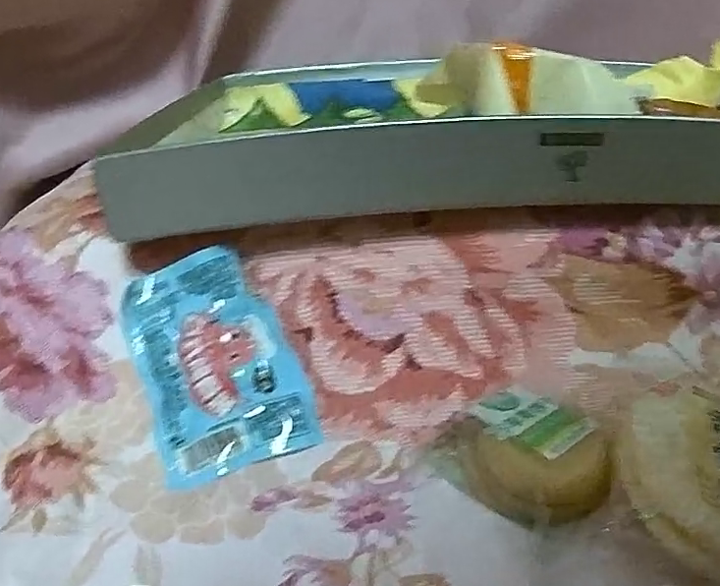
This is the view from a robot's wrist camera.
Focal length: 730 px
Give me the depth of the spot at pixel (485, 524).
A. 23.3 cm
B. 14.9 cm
A
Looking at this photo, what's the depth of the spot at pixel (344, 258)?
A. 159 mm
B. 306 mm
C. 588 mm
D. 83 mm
B
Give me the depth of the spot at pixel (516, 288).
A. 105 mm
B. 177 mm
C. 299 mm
C
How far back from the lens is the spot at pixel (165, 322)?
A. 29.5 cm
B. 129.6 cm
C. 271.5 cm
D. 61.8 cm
A
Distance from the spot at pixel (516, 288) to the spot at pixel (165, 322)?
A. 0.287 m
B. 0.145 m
B
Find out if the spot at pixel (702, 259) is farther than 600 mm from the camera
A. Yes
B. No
B
